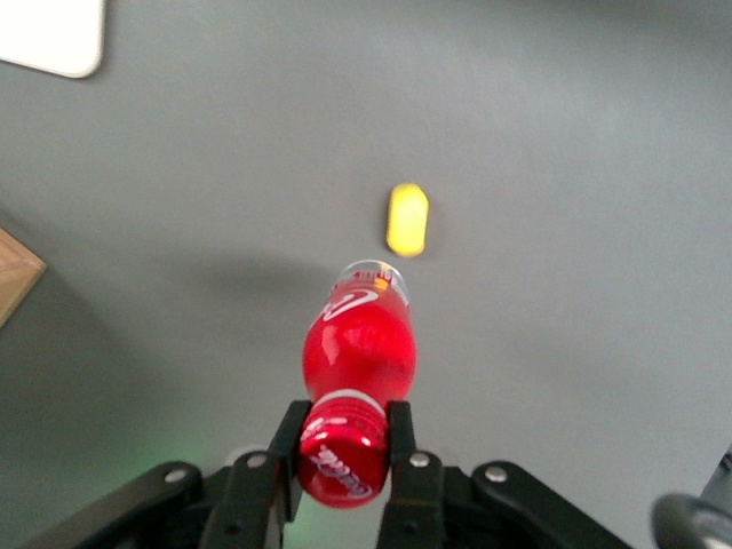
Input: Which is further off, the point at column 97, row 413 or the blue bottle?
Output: blue bottle not visible
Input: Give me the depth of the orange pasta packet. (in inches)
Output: not in the image
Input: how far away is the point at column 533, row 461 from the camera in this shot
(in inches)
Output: ~25.4 inches
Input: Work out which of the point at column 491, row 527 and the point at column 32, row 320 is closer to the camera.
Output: the point at column 491, row 527
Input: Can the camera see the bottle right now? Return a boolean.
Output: true
